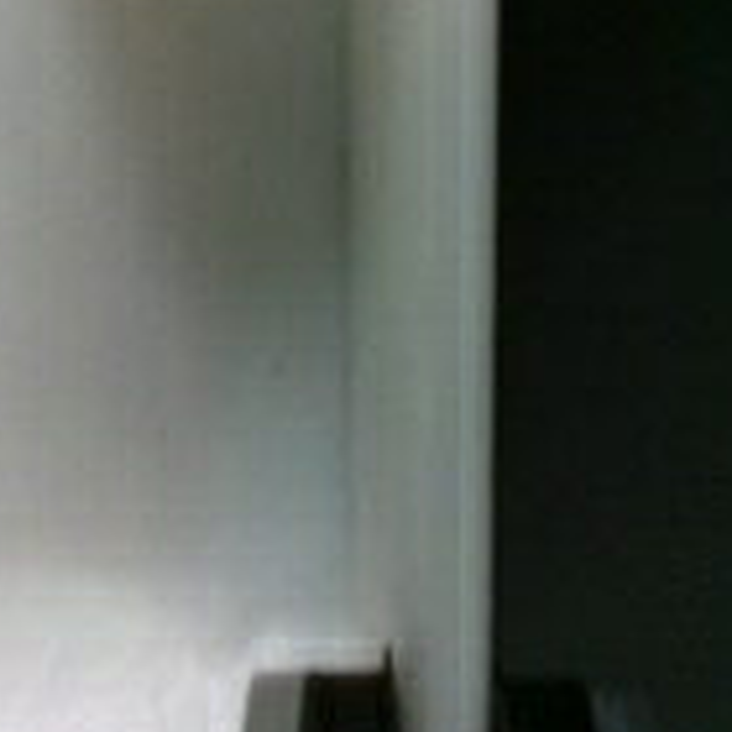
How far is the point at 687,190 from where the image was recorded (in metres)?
0.122

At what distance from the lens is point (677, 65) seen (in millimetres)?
119

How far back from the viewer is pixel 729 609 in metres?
0.134

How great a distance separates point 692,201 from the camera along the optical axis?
4.81 inches
